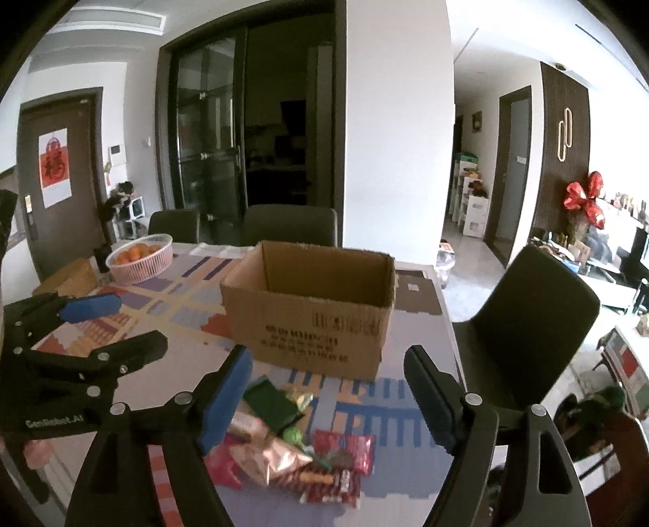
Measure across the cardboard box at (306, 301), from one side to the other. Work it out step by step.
Actual size ≈ 20.4 cm
Edges: (297, 369), (314, 245)
Size in the image = √((314 - 297)² + (369 - 245)²) = 125 px
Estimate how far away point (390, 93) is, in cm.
104.6
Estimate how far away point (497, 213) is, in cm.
280.1
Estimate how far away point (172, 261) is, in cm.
73.0
